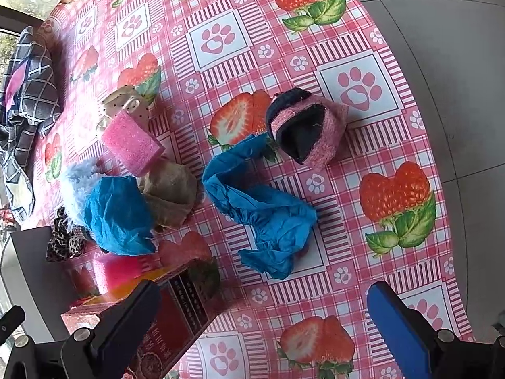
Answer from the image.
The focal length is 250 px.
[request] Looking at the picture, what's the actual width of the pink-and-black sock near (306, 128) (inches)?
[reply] 2.5
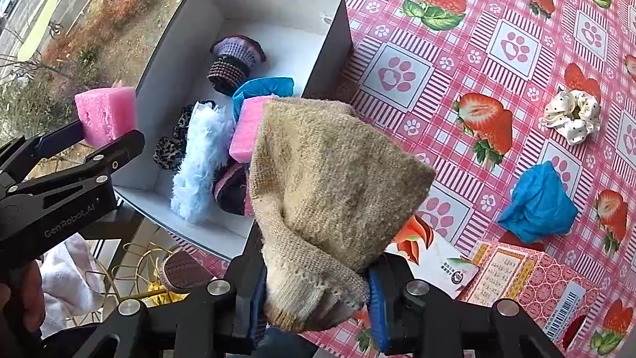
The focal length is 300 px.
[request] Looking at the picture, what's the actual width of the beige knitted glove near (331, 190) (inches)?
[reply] 1.9
